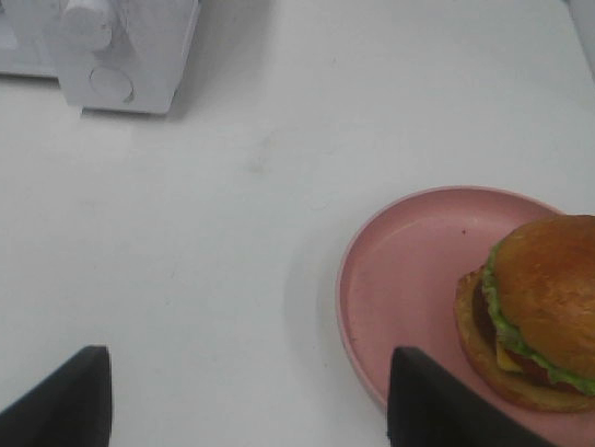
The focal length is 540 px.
Is the gap between the fingertips and the pink plate @ (405, 273) smaller than 40cm?
1. Yes 2. No

1

Can you confirm the burger @ (541, 312) lies to the right of the end effector?
1. Yes 2. No

1

What is the remaining forward travel for the fingers to reach the burger @ (541, 312)?
1. 23.0cm 2. 11.2cm 3. 16.0cm

3

